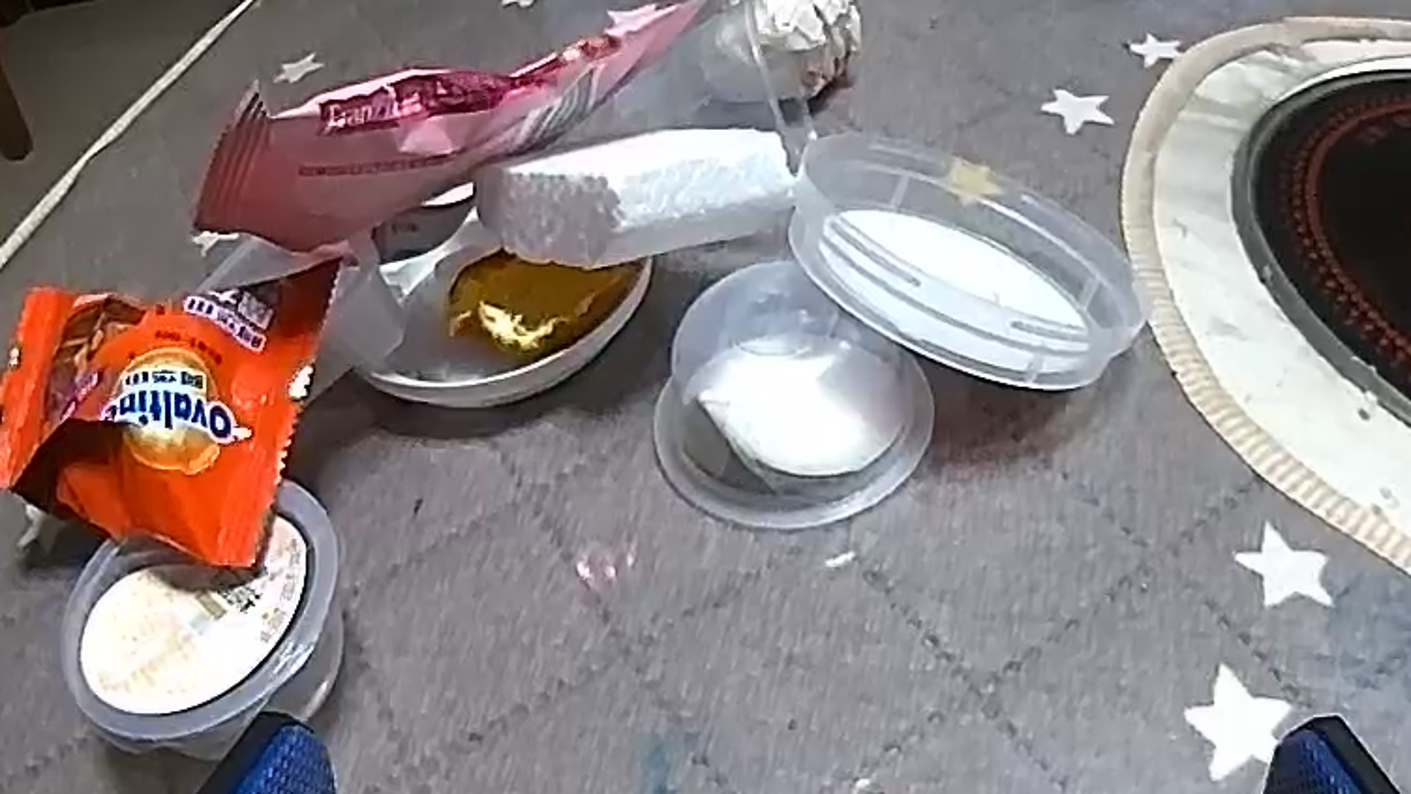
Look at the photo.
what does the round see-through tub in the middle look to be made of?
It looks like clear plastic.
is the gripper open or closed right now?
Open, jaws wide apart.
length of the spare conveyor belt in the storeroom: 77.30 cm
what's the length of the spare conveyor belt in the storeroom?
77.30 cm
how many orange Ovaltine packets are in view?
There is one orange Ovaltine packet.
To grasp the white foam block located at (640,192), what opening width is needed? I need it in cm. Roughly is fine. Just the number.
3
